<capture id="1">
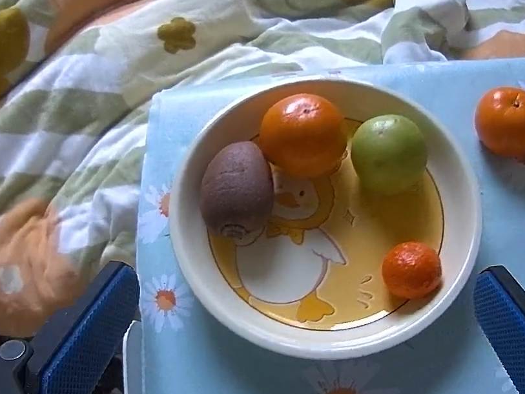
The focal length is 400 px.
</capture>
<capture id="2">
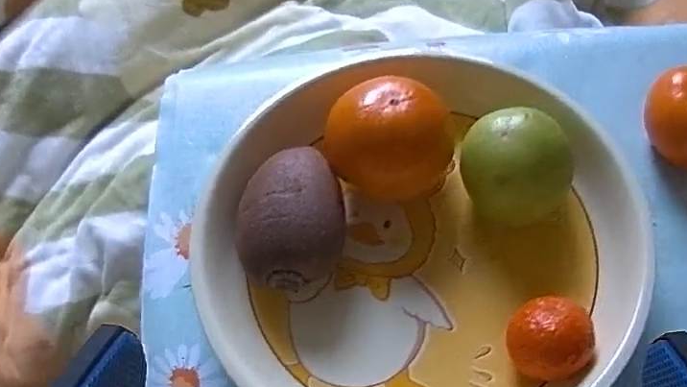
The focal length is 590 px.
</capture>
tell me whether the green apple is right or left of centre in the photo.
right
